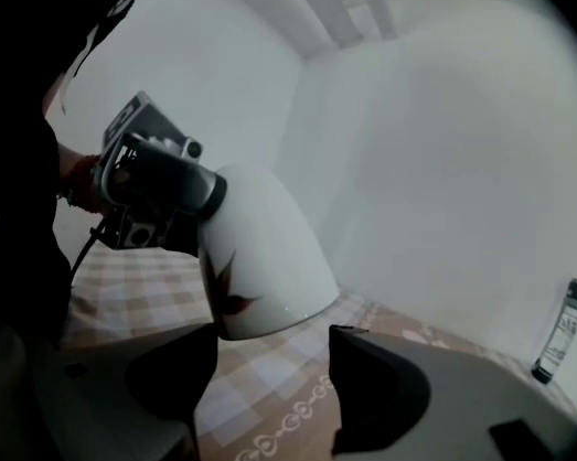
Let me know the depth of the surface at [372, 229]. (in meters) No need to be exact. Roughly 0.50 meters
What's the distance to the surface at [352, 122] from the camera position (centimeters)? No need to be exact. Roughly 57 centimeters
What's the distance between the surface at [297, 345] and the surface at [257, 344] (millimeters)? Roughly 58 millimeters
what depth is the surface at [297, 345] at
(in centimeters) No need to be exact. Roughly 20 centimeters
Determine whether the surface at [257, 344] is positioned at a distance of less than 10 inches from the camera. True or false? True
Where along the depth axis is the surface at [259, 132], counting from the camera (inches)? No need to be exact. Roughly 27 inches
